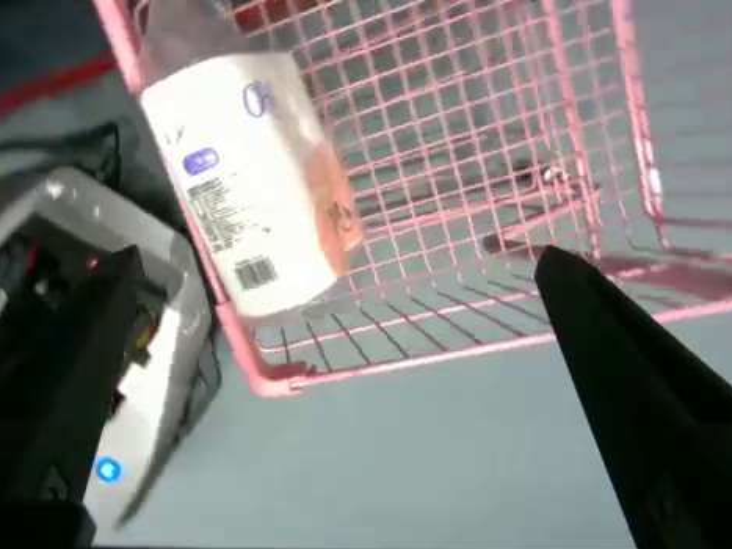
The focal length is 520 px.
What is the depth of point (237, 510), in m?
1.141
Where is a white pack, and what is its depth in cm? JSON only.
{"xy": [245, 187], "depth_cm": 32.2}
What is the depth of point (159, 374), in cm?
92.6
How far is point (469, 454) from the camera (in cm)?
111.3
